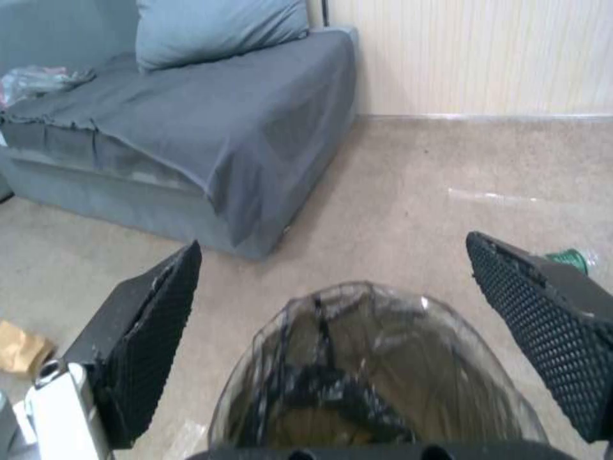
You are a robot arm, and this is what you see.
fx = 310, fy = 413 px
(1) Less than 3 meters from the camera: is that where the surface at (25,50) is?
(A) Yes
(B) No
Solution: (A)
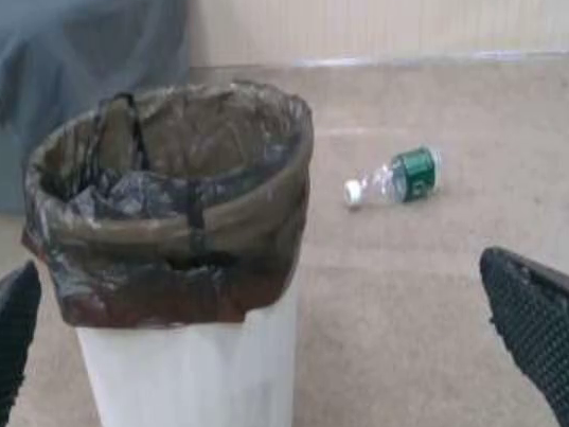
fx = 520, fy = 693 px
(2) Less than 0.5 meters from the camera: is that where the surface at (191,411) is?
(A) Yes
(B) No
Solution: (A)
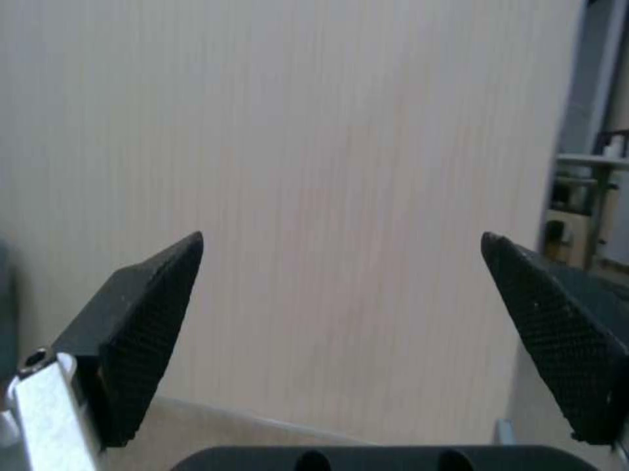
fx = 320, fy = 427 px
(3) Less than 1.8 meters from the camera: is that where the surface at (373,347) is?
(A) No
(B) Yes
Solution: (B)
